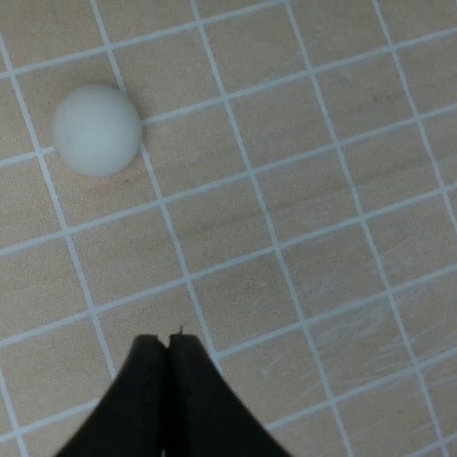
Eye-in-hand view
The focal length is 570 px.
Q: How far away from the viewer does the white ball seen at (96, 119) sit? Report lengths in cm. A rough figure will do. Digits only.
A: 24
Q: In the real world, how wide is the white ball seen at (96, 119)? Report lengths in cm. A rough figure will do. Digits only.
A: 4
